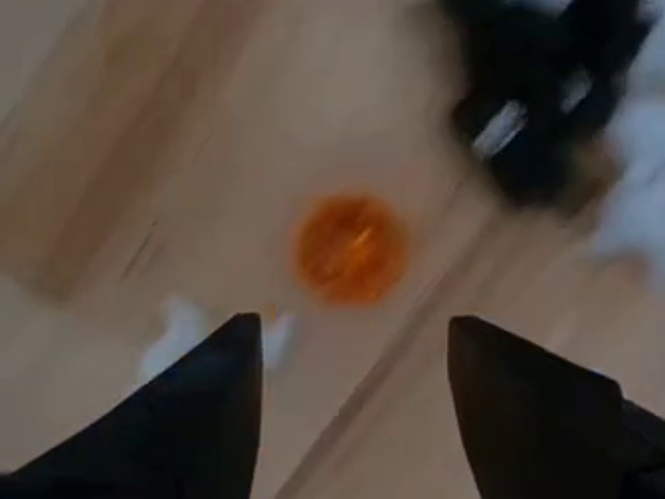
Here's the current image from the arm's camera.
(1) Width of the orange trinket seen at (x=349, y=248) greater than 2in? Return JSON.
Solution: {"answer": false}
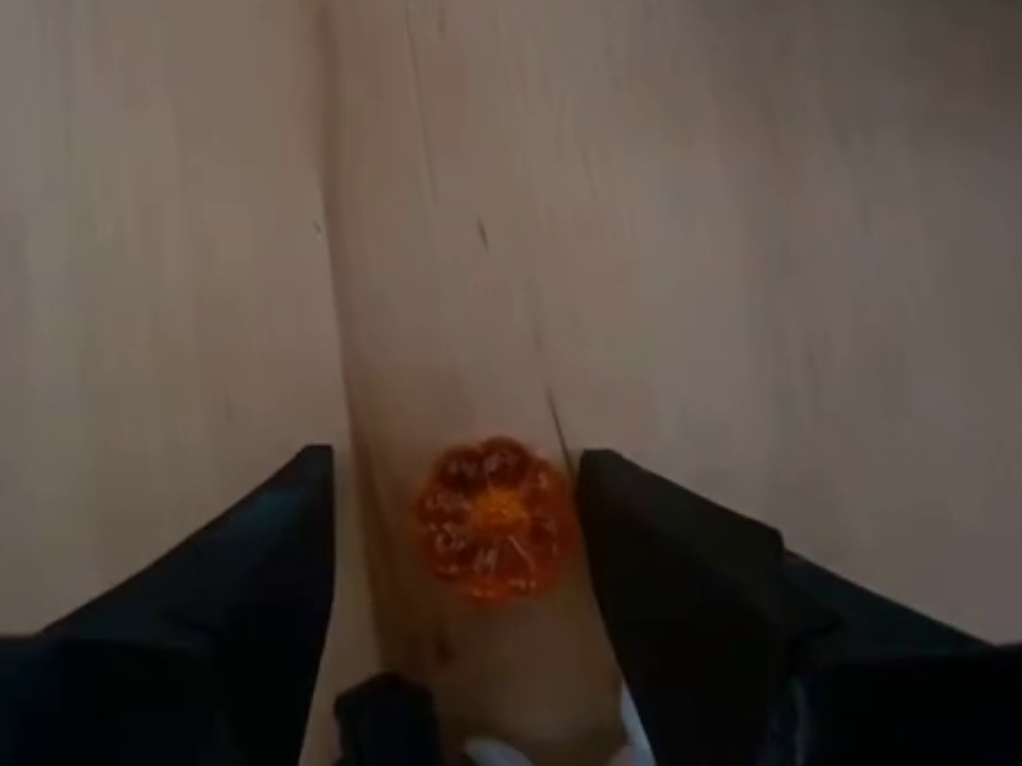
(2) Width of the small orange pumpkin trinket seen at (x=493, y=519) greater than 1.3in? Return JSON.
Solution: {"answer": false}
